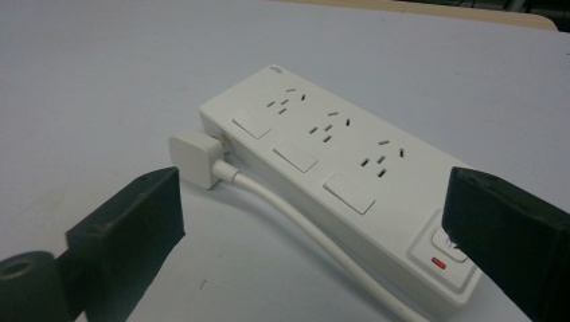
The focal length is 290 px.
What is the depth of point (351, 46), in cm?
33.2
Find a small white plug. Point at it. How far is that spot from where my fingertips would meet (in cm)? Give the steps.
Where the fingertips would meet: at (307, 177), depth ≈ 11.2 cm
Small white plug: at (196, 150), depth ≈ 19.1 cm
Forward = object depth - fingertip depth = 19.1 - 11.2 = 7.9 cm
Right of the fingertips ≈ -6.6 cm
Down from the fingertips ≈ -1.3 cm
Distance = sqrt(forward^2 + right^2 + down^2) = sqrt(7.9^2 + (-6.6)^2 + (-1.3)^2) = 10.4 cm
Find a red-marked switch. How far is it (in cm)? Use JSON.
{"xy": [440, 264], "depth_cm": 14.4}
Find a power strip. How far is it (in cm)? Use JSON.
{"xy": [360, 176], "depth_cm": 18.3}
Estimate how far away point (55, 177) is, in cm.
22.4
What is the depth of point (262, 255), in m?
0.18
